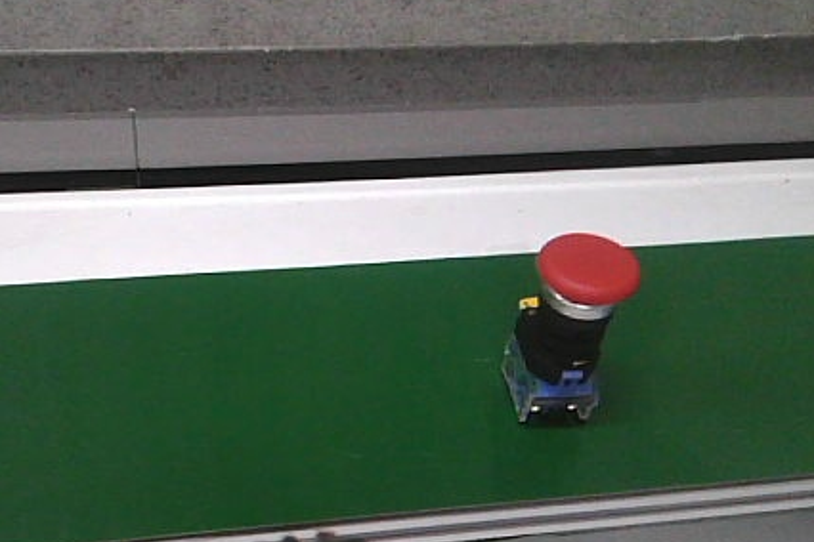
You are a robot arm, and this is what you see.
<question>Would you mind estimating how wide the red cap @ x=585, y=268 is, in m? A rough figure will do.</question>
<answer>0.04 m</answer>
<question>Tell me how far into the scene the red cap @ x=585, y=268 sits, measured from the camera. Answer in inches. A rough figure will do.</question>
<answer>14 in</answer>
